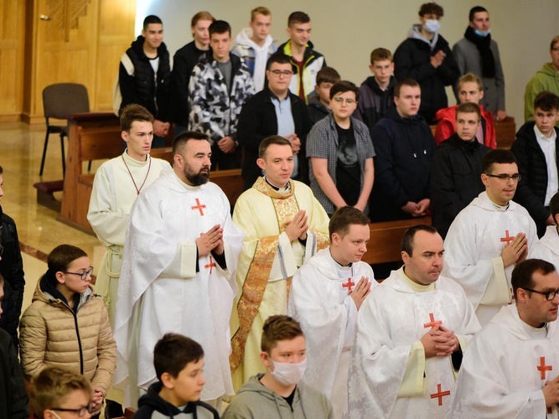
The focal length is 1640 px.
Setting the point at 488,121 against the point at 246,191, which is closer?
the point at 246,191

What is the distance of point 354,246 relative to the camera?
911cm

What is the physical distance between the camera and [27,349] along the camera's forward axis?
329 inches

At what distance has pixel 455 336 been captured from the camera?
8566 mm

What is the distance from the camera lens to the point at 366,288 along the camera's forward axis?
30.6ft

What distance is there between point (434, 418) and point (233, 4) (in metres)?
15.4

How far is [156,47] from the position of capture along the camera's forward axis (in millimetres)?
16154

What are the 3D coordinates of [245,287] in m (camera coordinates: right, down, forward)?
(-0.22, 0.51, 10.73)

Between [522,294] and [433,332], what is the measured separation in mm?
564

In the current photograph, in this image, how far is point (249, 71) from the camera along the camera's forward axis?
595 inches

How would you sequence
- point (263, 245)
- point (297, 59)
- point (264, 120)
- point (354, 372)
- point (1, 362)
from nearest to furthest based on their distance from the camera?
point (1, 362)
point (354, 372)
point (263, 245)
point (264, 120)
point (297, 59)

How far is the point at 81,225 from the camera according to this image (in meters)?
16.3

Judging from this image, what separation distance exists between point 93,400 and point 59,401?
1779 mm

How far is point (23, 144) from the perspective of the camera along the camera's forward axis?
73.8 feet

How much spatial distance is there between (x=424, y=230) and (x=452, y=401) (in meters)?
0.90

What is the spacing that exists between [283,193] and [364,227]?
1.71 m

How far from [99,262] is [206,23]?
2.76 meters

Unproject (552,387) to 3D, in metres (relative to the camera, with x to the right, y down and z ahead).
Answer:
(1.33, 0.87, 7.97)

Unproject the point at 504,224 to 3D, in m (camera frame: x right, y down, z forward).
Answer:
(1.48, 0.10, 10.74)

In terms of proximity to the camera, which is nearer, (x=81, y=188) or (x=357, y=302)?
(x=357, y=302)

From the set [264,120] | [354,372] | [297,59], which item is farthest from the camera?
[297,59]

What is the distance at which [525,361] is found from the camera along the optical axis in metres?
8.18
